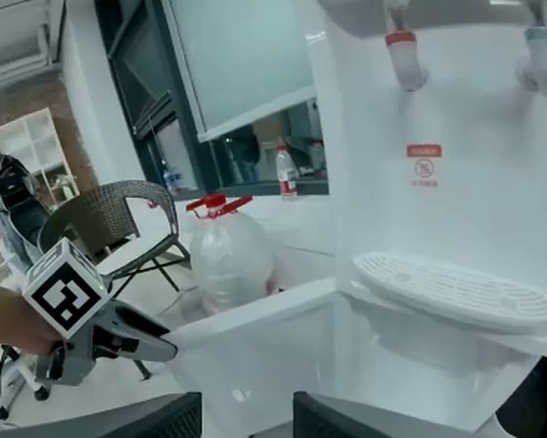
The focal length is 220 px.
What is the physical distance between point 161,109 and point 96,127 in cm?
77.7

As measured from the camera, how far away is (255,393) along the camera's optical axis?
1.025 feet

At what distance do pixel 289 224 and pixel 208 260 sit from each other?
296 millimetres

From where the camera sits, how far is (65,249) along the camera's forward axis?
0.16 meters

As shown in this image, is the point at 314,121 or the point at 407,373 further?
the point at 314,121

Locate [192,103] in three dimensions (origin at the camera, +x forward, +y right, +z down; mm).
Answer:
(1300, -469, -718)

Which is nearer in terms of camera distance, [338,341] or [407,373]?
[407,373]

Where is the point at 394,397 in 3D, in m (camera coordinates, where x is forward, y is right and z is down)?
(0.279, 0.222, 0.291)

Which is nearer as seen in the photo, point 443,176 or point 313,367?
point 443,176

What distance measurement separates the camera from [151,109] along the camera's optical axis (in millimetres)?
1518

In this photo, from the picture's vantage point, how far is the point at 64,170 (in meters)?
1.98

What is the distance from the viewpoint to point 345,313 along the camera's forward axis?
326 millimetres

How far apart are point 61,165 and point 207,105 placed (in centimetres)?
207.8

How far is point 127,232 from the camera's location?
919mm

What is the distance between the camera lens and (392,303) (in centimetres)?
24.2

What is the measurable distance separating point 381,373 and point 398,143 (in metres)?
0.34

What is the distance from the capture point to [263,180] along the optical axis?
1312 mm

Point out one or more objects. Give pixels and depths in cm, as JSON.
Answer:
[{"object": "open cabinet", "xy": [288, 331], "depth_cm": 30.8}]
